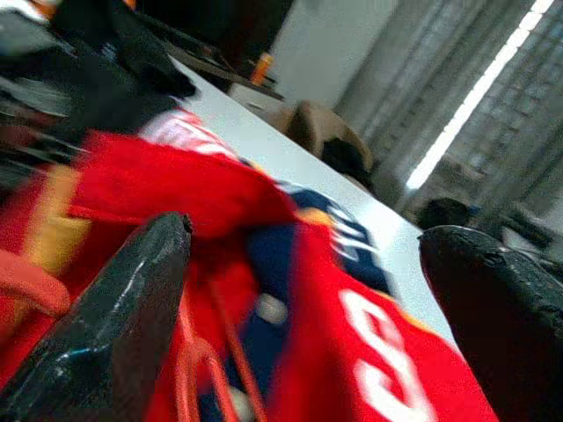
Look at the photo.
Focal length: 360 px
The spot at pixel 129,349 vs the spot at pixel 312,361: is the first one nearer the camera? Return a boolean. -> true
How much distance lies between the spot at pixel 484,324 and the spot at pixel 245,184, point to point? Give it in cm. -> 12.2 cm
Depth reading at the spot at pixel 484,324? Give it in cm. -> 8.0 cm
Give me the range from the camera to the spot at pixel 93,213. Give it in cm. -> 13.6 cm
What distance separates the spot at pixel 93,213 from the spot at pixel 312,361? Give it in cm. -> 11.5 cm
